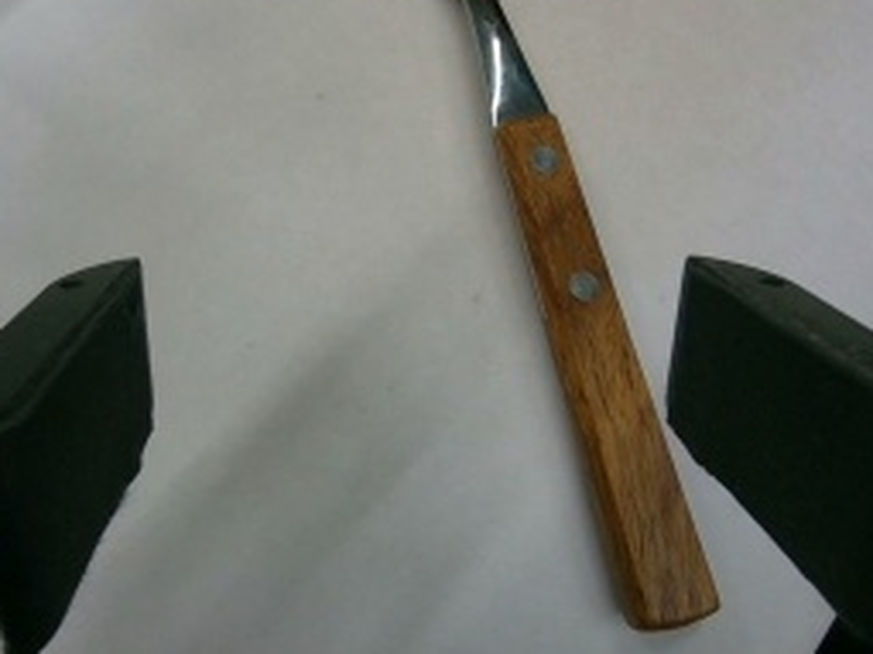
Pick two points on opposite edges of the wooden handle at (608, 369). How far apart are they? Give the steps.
Real size ≈ 1.5 cm
Edges: (561, 385), (639, 359)
Apparent size = √((639 − 561)² + (385 − 359)²) = 82 px
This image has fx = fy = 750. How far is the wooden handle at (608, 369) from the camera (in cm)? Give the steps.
Distance from the camera = focal length × real size / apparent size = 750 × 1.5 / 82 = 13.7 cm
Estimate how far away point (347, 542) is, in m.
0.136
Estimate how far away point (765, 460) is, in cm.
8.2
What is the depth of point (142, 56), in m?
0.167
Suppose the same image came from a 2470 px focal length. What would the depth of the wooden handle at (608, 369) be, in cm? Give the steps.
Distance from the camera = focal length × real size / apparent size = 2470 × 1.5 / 82 = 45.2 cm
